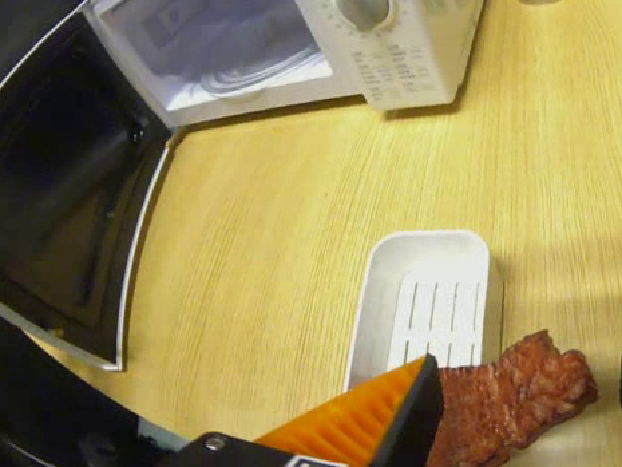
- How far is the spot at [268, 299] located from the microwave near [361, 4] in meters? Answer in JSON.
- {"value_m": 0.265}
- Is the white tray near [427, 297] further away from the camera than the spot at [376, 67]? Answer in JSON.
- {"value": false}
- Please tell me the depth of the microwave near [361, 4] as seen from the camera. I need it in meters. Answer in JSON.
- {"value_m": 0.275}
